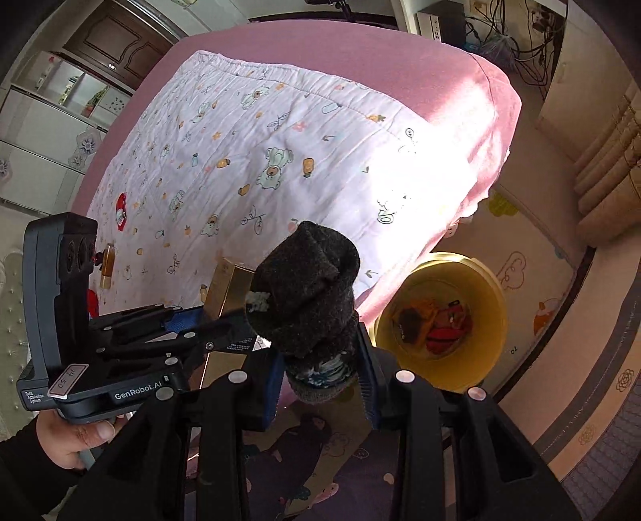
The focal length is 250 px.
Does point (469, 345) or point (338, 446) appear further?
point (338, 446)

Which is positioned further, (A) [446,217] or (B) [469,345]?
(B) [469,345]

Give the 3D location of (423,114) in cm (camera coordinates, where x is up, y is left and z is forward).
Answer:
(17.5, -11.7, 21.9)

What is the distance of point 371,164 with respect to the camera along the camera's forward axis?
0.731 ft

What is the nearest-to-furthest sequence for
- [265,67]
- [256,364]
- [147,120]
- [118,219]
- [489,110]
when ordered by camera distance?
[256,364] < [489,110] < [265,67] < [118,219] < [147,120]

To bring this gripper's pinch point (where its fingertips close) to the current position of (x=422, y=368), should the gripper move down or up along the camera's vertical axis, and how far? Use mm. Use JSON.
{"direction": "down", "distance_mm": 220}

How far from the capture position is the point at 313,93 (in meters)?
0.27

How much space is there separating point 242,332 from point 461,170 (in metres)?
0.26

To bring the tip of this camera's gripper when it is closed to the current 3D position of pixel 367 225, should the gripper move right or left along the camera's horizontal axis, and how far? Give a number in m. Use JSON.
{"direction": "right", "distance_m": 0.045}

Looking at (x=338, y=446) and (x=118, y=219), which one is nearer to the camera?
(x=118, y=219)

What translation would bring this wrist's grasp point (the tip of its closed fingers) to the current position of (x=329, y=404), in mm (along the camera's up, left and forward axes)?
(-408, -35, 596)

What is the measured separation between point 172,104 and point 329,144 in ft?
1.97

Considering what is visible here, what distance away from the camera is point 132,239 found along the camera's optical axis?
0.44 m

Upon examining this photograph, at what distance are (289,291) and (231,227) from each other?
0.23 meters

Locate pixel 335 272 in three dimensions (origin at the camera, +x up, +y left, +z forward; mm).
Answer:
(-1, -6, 95)

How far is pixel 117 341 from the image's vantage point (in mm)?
128

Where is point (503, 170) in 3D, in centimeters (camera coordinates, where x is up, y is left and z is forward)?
(34.1, -63.4, 61.9)

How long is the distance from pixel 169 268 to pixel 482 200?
0.85m

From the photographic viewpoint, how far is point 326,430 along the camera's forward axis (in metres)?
0.69

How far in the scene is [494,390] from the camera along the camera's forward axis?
21.18 inches

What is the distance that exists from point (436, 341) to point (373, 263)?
50.3cm

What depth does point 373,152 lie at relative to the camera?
22.3 cm

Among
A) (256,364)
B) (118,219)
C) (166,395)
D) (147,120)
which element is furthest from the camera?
(147,120)

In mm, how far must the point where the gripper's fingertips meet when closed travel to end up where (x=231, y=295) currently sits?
69

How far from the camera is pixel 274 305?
9.6 cm

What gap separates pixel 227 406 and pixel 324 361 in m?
0.04

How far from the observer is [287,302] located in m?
0.09
